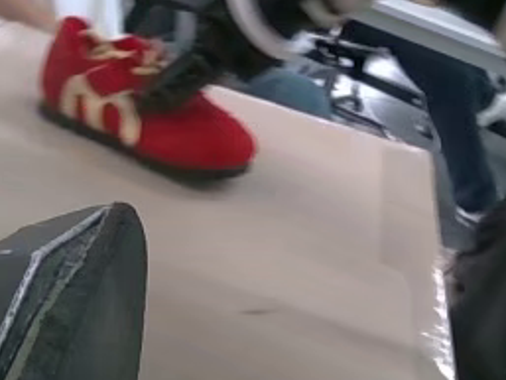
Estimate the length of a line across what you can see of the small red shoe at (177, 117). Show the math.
Actual span ≈ 15.2 cm
Edge pixels: (48, 57), (253, 152)
Span in the image = √((253 - 48)² + (152 - 57)²) = 226 px
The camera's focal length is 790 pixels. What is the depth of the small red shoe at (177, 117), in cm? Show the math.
Distance = focal length × actual span / span in the image = 790 × 15.2 / 226 = 53.1 cm
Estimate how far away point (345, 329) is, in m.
0.42
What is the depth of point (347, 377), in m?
0.39
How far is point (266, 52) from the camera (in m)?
0.48
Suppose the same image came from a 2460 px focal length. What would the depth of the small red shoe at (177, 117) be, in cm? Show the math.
Distance = focal length × actual span / span in the image = 2460 × 15.2 / 226 = 165.5 cm
